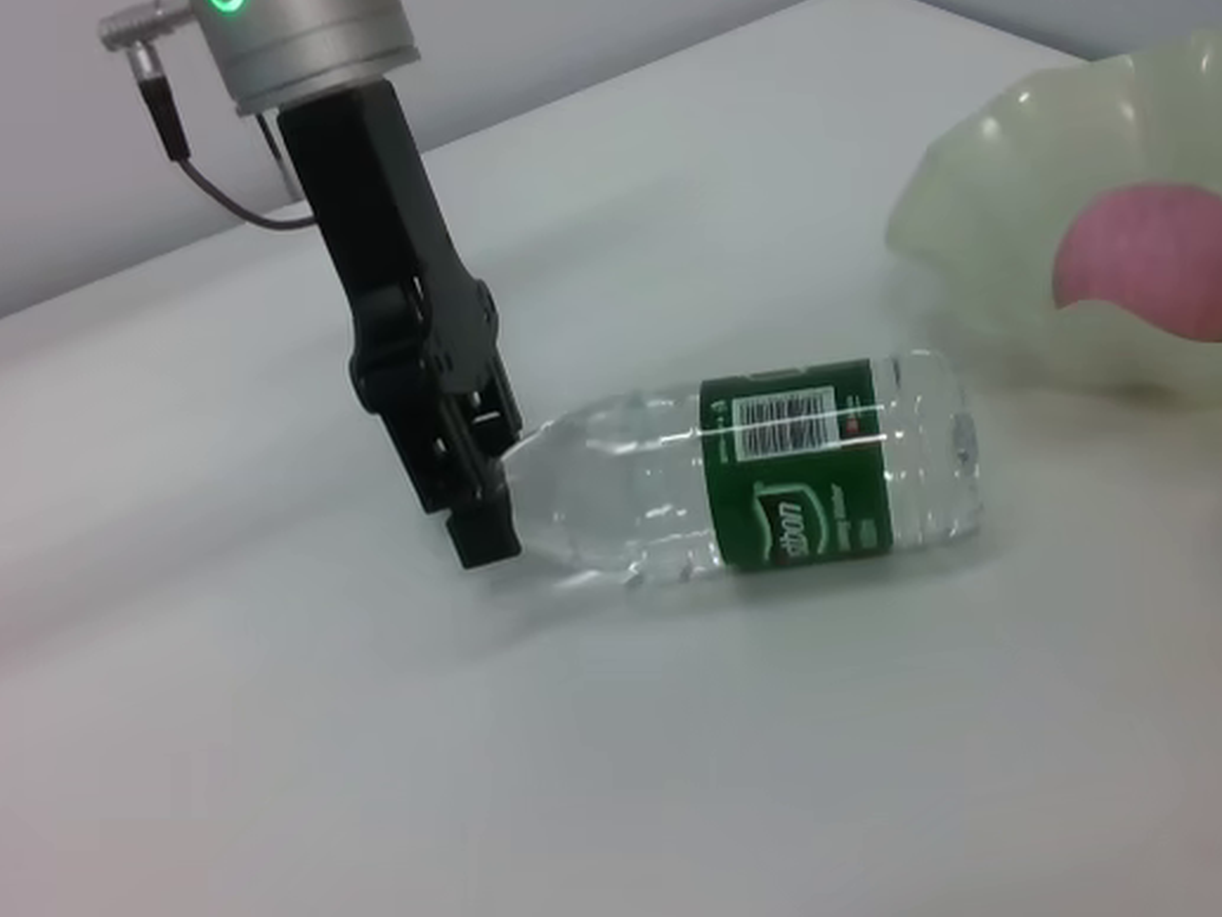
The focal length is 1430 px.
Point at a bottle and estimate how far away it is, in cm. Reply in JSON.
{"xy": [828, 462], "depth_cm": 43.2}
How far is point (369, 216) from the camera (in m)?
0.421
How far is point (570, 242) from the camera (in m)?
0.708
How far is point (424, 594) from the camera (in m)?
0.501
